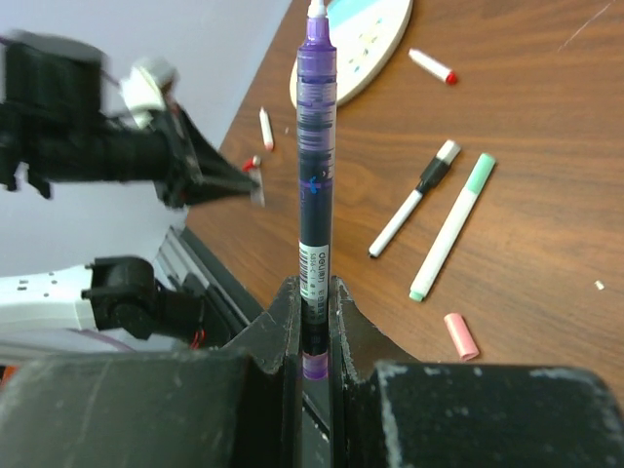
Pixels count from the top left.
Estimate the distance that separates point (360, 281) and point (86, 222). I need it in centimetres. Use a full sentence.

Taking depth into account, point (360, 281) and point (86, 222) are 56.6 cm apart.

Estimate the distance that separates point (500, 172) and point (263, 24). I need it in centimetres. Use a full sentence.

Taking depth into account, point (500, 172) and point (263, 24) are 62.3 cm apart.

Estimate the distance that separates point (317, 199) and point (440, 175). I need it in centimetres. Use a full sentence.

Taking depth into account, point (317, 199) and point (440, 175) are 24.1 cm apart.

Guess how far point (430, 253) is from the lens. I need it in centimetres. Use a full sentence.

The camera is separated from point (430, 253) by 29.8 cm.

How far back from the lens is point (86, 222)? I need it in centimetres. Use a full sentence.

Point (86, 222) is at a depth of 68.2 cm.

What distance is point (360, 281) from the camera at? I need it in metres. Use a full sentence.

The range from the camera to point (360, 281) is 0.354 m.

